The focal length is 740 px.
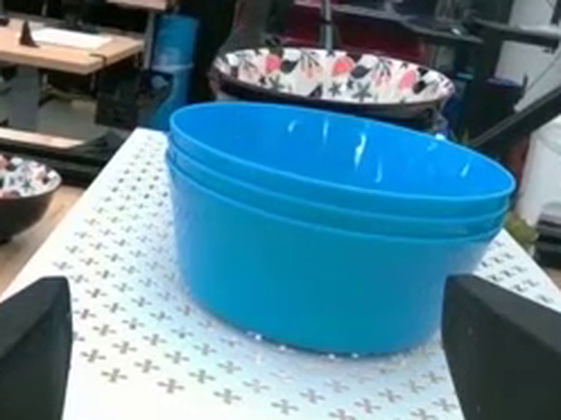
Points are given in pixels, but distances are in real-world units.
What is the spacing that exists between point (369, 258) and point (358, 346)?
0.04 meters

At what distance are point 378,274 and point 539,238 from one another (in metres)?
0.67

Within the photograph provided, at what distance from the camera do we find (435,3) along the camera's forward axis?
4.53 meters

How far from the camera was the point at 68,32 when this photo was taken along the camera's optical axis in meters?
2.46

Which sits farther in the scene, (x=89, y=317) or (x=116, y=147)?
(x=116, y=147)

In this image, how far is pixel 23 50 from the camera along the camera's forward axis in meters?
2.05

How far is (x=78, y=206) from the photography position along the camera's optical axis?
1.051 ft

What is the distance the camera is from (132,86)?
2.54 metres

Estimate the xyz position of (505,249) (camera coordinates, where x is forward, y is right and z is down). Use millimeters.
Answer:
(374, 109, 19)

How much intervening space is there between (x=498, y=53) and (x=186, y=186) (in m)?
4.69

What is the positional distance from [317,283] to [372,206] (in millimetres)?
31

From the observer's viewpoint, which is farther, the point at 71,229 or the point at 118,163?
the point at 118,163

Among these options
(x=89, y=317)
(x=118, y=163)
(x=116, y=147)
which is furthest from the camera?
(x=116, y=147)

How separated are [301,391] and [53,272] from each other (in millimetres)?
100

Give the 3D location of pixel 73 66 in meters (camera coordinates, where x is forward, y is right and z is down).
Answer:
(2.011, -0.587, -0.406)

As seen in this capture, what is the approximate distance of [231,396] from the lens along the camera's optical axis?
8.24 inches

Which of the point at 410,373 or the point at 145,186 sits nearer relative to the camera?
the point at 410,373

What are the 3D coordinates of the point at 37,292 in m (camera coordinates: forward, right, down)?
(0.096, -0.033, 0.011)

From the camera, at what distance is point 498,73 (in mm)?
4773

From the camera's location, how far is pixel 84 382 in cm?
20.0

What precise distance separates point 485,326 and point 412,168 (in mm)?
211

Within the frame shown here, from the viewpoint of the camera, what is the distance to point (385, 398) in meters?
0.22

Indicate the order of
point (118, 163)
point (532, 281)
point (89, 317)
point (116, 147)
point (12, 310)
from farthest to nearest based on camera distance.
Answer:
point (116, 147)
point (118, 163)
point (532, 281)
point (89, 317)
point (12, 310)
